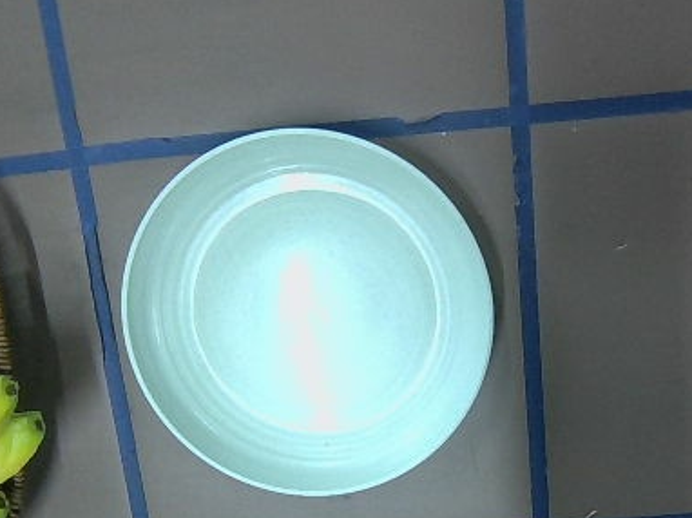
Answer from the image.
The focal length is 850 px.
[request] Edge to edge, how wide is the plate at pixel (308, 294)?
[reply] 0.196 m.
